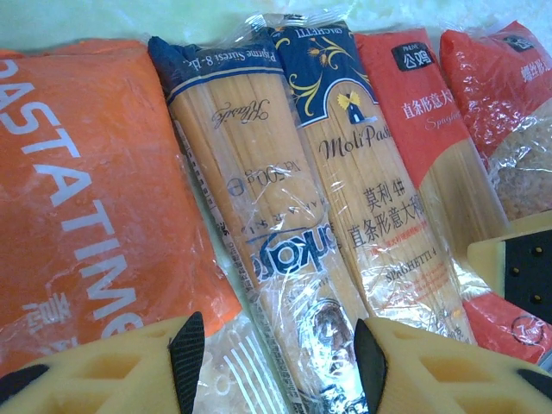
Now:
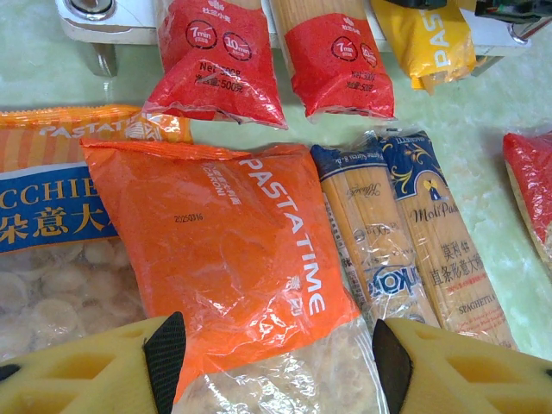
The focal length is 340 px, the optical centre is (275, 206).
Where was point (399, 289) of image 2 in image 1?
[301, 264]
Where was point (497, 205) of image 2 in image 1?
hidden
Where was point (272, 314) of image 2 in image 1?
out of view
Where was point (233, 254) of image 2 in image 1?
out of view
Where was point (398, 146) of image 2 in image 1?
[299, 41]
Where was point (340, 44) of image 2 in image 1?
out of view
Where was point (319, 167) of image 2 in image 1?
[164, 77]
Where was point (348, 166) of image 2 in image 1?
[214, 72]
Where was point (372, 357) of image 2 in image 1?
[258, 378]
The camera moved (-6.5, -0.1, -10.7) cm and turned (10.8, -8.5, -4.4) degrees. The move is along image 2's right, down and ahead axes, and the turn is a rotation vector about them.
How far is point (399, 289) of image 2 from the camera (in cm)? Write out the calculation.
Same point in image 1: (301, 264)
Lens distortion: small
Corrected for the turn = (301, 264) rotated by (-10.8, 8.5, 4.4) degrees = (348, 339)
Disparity in x = 348 - 399 = -51 px
Pixels from centre = 348 - 275 = 73 px
Depth = (focal length * move right - pixels from centre * move ahead) / disparity = (340 * (-6.5) - 73 * (-10.7)) / (-51) = (-2210 - (-781.1)) / (-51) = -1428.9 / (-51) = 28.0 cm
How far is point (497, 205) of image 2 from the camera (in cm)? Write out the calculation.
Same point in image 1: hidden, so can't triangulate
Estimated depth ~ 39.6 cm
